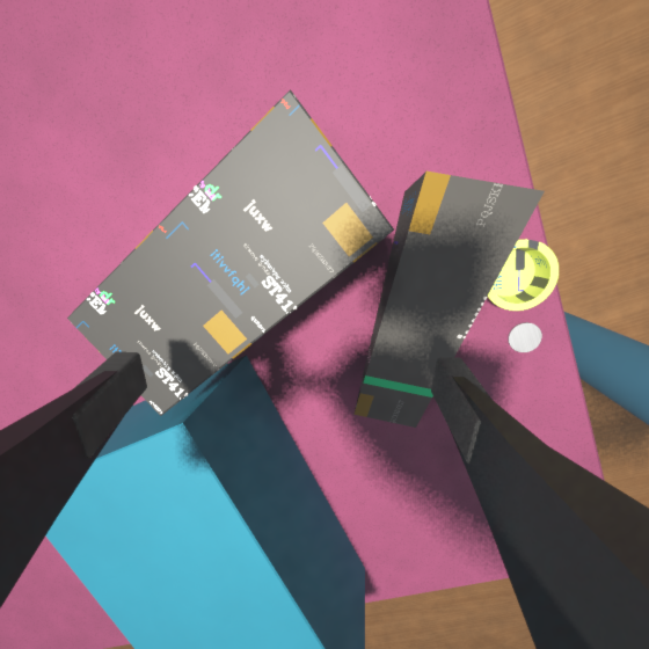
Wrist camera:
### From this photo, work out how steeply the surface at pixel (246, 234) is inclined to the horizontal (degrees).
approximately 0 degrees

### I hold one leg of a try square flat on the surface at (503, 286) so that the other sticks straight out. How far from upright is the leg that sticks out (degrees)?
approximately 0 degrees

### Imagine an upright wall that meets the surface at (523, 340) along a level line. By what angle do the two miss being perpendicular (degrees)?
approximately 0 degrees

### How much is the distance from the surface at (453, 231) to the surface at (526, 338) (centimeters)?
approximately 11 centimeters

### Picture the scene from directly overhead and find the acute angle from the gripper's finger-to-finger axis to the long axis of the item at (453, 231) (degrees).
approximately 81 degrees

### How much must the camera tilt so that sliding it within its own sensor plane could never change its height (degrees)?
approximately 17 degrees

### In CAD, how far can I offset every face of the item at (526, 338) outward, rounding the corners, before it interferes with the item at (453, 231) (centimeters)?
approximately 4 centimeters

